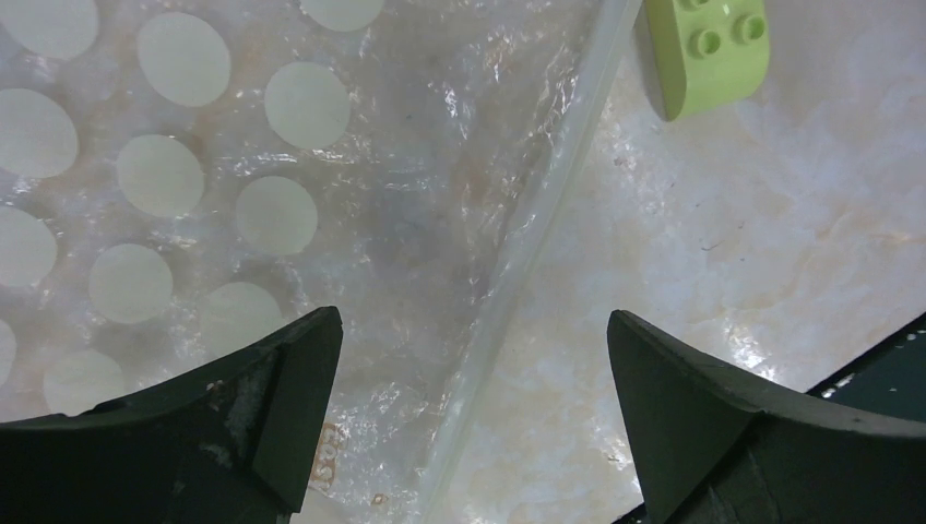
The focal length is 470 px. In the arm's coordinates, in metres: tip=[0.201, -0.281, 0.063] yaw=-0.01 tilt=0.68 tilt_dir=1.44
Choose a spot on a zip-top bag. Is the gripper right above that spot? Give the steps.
Zip-top bag: at (218, 197)
Going straight down, the gripper lands at: (459, 287)
Offset right in the image: about -0.091 m
Offset up in the image: about 0.037 m
Image right, in the arm's axes = (cos(yaw), sin(yaw)) = (cos(-0.01), sin(-0.01)) = (1.000, -0.010)
Image up, in the arm's axes = (-sin(yaw), cos(yaw)) = (0.010, 1.000)
Move = offset right * image right + offset up * image up = -0.091 * (1.000, -0.010) + 0.037 * (0.010, 1.000) = (-0.091, 0.038) m
New position = tip + move = (0.201, -0.281) + (-0.091, 0.038) = (0.110, -0.243) m
Distance to move = sqrt((-0.091)^2 + 0.038^2) = 0.099 m
Lined up (within 0.02 m)? 0.099 >= 0.02, so no
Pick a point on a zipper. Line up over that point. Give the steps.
Zipper: at (546, 207)
Going straight down, the gripper lands at: (459, 287)
Offset right in the image: about 0.036 m
Offset up in the image: about 0.033 m
Image right, in the arm's axes = (cos(yaw), sin(yaw)) = (cos(-0.01), sin(-0.01)) = (1.000, -0.010)
Image up, in the arm's axes = (-sin(yaw), cos(yaw)) = (0.010, 1.000)
Move = offset right * image right + offset up * image up = 0.036 * (1.000, -0.010) + 0.033 * (0.010, 1.000) = (0.036, 0.033) m
New position = tip + move = (0.201, -0.281) + (0.036, 0.033) = (0.237, -0.248) m
Distance to move = sqrt(0.036^2 + 0.033^2) = 0.049 m
Lined up before the move (within 0.02 m)? 0.049 >= 0.02, so no
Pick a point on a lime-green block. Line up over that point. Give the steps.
Lime-green block: at (708, 49)
Going straight down, the gripper lands at: (459, 287)
Offset right in the image: about 0.085 m
Offset up in the image: about 0.090 m
Image right, in the arm's axes = (cos(yaw), sin(yaw)) = (cos(-0.01), sin(-0.01)) = (1.000, -0.010)
Image up, in the arm's axes = (-sin(yaw), cos(yaw)) = (0.010, 1.000)
Move = offset right * image right + offset up * image up = 0.085 * (1.000, -0.010) + 0.090 * (0.010, 1.000) = (0.086, 0.089) m
New position = tip + move = (0.201, -0.281) + (0.086, 0.089) = (0.287, -0.192) m
Distance to move = sqrt(0.086^2 + 0.089^2) = 0.124 m
Lined up before the move (within 0.02 m)? 0.124 >= 0.02, so no
